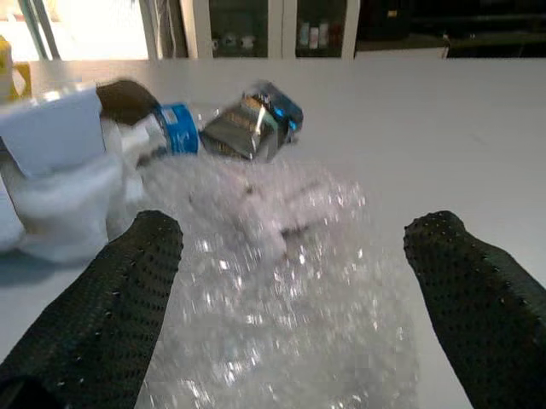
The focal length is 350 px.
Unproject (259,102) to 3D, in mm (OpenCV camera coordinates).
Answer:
(-10, -85, 290)

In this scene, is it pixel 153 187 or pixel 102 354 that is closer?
pixel 102 354

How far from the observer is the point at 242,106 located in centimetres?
28.4

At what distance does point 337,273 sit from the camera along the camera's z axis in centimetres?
15.8

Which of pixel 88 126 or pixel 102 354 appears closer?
pixel 102 354

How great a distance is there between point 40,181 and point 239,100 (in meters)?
0.170

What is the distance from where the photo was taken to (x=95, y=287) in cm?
6.4

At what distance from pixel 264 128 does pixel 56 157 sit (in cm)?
15.4

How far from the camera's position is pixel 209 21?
111.0 centimetres

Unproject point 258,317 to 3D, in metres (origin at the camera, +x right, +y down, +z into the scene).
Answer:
(-0.005, 0.046, 0.140)

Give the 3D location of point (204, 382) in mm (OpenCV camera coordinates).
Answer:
(-24, 63, 121)

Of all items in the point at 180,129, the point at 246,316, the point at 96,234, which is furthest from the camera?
the point at 180,129

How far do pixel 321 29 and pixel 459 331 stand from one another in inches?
51.74

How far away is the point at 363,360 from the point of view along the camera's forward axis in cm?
13.1

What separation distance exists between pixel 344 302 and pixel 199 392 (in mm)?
67

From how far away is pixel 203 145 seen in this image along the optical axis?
27.5 centimetres

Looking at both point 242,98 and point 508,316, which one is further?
point 242,98

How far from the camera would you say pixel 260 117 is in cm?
28.0

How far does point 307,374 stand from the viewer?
12.6 cm

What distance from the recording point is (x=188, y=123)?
0.270m

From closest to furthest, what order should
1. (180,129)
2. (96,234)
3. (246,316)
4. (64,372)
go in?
(64,372) < (246,316) < (96,234) < (180,129)

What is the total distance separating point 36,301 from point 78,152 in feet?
0.240

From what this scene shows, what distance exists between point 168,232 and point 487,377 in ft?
0.254
